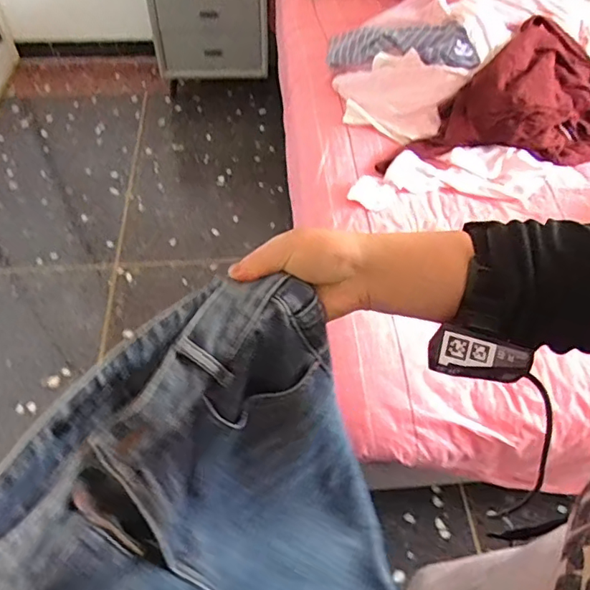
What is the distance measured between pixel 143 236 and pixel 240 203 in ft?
1.11

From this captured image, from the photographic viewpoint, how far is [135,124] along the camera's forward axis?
2.02 m

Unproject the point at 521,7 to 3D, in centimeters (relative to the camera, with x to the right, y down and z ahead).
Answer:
(56.7, -71.9, 131.6)

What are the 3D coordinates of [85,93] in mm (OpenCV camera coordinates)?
(-825, -795, 2113)

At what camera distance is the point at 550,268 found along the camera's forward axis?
365 mm

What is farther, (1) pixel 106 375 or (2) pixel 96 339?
(2) pixel 96 339

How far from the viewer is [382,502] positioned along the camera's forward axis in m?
1.25

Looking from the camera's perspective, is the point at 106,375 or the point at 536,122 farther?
the point at 536,122

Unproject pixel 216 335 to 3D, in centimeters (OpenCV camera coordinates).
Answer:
(-5.8, 3.0, 39.7)

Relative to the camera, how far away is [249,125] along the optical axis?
80.25 inches

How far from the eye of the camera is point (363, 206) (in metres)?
1.08

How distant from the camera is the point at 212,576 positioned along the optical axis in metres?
0.49

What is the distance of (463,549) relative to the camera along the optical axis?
117.7 centimetres

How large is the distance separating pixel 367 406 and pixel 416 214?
17.20 inches

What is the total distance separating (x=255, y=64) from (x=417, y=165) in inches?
44.03

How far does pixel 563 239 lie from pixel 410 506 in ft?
3.35

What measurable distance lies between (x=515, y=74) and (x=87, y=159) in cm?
145.0

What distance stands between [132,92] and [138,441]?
6.652 feet

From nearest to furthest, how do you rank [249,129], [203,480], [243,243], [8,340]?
[203,480]
[8,340]
[243,243]
[249,129]

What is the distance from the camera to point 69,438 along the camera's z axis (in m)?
0.37

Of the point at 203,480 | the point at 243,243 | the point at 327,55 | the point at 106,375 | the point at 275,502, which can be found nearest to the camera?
the point at 106,375

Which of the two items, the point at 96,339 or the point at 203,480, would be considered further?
the point at 96,339

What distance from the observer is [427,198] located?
110.3 cm
